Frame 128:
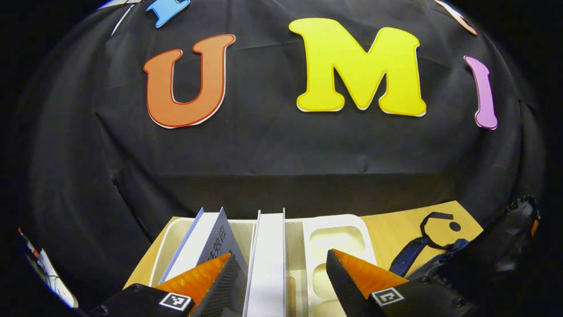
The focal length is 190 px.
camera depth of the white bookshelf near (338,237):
25.0 cm
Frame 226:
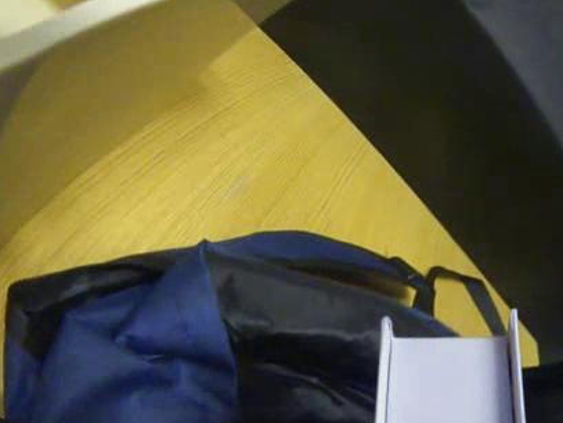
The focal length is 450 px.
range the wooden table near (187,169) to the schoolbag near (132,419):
18.1 cm
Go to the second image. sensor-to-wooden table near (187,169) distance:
28.7 cm
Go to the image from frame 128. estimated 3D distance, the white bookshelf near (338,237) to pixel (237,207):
34.3 cm
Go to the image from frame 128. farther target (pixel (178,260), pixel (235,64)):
pixel (235,64)
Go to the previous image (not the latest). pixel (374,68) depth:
35.1 cm
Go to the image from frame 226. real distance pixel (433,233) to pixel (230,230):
29.1 cm
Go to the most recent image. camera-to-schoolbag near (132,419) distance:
14.5 cm
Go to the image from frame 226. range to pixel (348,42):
42.0 cm
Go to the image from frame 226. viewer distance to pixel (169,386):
16.3 cm
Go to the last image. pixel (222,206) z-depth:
29.3 cm
